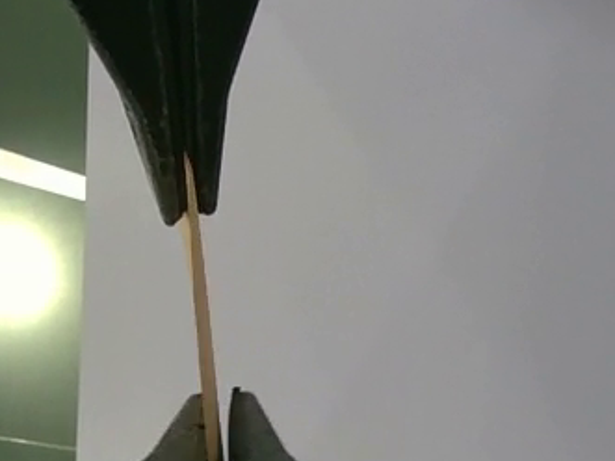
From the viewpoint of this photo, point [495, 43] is 0.717 m away.
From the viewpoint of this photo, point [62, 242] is 1.206 m away.
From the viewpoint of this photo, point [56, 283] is 1.204 m away.
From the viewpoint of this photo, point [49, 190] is 1.214 m away.
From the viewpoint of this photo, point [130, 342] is 0.812 m away.
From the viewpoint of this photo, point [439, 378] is 0.696 m away.
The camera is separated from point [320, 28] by 0.780 m.
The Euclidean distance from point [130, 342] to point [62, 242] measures 0.461 m.
